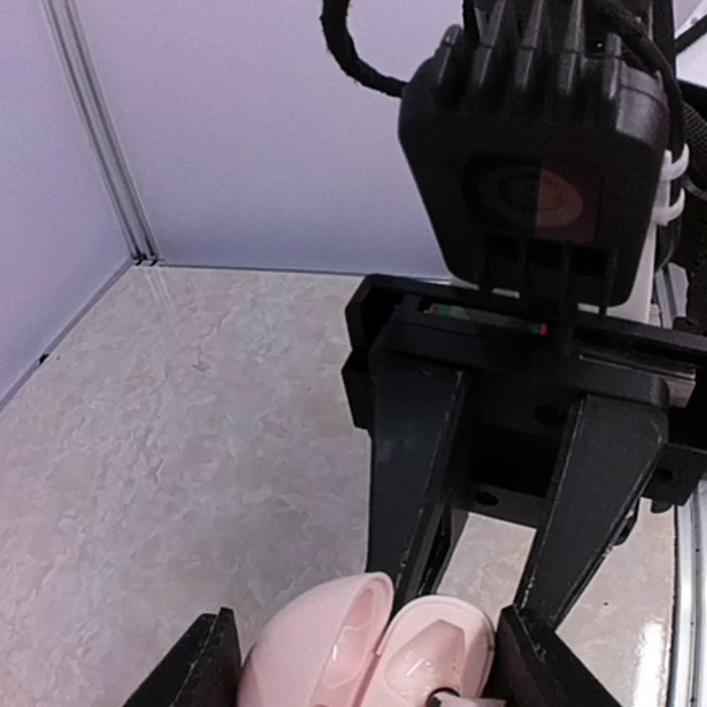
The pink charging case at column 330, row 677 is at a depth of 7.9cm.
